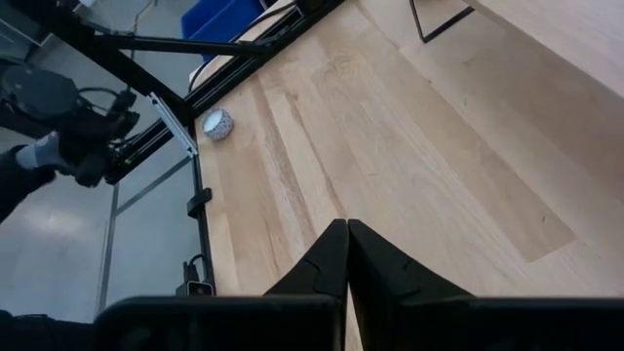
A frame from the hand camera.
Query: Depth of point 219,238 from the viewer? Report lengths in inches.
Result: 20.4 in.
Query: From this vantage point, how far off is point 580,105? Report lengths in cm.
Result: 32.7 cm.
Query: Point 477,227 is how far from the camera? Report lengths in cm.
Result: 32.9 cm.
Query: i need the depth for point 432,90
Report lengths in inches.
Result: 17.0 in.
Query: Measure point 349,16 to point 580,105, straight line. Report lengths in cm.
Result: 41.4 cm.
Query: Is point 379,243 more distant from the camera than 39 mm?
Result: Yes.
